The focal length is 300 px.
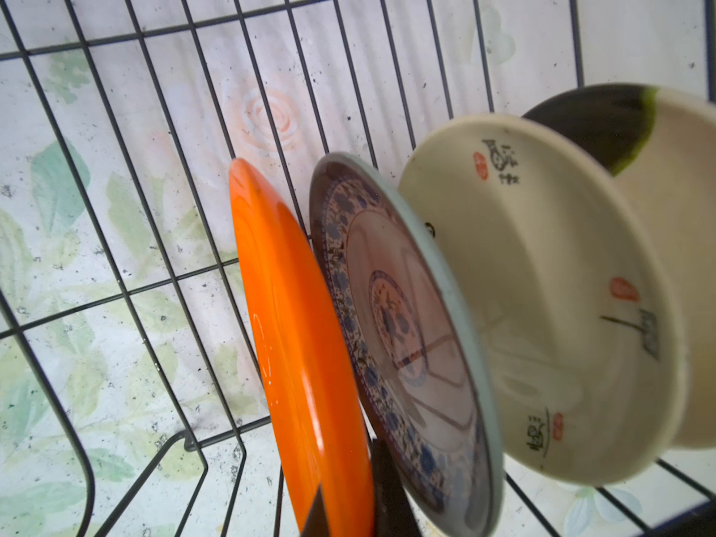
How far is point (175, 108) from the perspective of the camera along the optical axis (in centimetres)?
18.4

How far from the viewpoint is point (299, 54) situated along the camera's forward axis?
0.623 ft

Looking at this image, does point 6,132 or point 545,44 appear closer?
point 6,132

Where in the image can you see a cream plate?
(542, 302)

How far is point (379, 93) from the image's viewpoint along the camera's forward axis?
200mm

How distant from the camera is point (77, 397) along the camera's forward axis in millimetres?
194

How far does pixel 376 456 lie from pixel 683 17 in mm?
356

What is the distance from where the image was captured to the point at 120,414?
0.20 metres

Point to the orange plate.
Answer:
[291,334]

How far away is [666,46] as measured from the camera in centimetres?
23.3

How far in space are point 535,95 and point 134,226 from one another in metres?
0.28

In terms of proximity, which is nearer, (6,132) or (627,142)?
(627,142)

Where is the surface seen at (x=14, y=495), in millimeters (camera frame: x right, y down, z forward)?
(-231, 142, 195)

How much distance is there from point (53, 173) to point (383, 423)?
0.769 feet

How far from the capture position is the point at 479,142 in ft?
0.38

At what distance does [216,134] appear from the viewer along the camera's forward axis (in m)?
0.19

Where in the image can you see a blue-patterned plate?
[402,334]

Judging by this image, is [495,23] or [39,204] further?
[495,23]

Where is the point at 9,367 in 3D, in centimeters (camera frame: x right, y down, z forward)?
(-21.9, 5.8, 18.6)

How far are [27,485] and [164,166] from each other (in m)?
0.22
